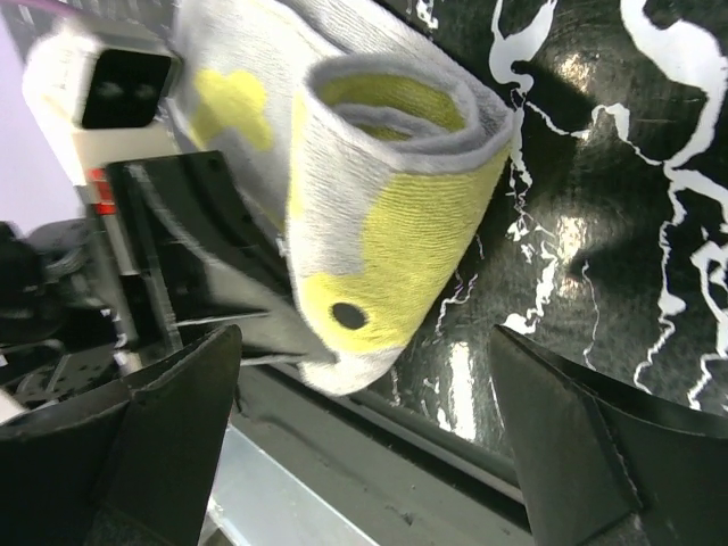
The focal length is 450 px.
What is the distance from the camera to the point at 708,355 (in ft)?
0.443

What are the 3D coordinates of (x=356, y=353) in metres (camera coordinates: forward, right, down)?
(0.176, -0.005, 0.030)

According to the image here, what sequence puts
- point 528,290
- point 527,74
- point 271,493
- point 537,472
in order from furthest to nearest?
1. point 271,493
2. point 528,290
3. point 527,74
4. point 537,472

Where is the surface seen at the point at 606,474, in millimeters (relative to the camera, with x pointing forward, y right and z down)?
(76, 41, 34)

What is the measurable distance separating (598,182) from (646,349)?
5.9 cm

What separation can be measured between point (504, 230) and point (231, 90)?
161mm

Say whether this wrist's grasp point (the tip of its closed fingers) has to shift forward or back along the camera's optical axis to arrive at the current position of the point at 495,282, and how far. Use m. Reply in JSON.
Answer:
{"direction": "forward", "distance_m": 0.031}

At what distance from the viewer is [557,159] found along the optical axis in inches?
5.65

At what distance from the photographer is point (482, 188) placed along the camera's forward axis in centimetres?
13.1

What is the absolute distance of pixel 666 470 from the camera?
0.061 metres

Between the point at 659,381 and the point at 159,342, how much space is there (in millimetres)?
205

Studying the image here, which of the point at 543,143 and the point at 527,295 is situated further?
the point at 527,295

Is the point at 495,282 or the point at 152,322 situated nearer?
the point at 495,282

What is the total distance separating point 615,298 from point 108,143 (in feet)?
0.729

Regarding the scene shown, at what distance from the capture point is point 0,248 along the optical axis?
0.220 metres

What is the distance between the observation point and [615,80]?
0.405ft

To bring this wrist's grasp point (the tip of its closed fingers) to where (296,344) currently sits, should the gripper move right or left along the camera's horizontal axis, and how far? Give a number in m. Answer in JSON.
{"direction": "left", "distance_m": 0.030}

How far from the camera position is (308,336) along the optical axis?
19.1cm

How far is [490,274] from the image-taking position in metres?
0.181

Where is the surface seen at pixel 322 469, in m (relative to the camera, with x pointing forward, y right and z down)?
(0.380, -0.039, 0.164)

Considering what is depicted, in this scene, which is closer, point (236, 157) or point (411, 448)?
point (236, 157)

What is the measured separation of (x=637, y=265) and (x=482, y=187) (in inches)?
2.24

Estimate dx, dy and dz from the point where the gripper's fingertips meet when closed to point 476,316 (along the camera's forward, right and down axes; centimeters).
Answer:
(4.6, 4.9, -0.2)

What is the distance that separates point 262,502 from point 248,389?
0.230m

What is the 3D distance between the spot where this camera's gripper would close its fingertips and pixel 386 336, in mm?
18

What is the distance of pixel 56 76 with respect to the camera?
18.6cm

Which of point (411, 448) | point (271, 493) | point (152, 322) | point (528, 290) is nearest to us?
point (528, 290)
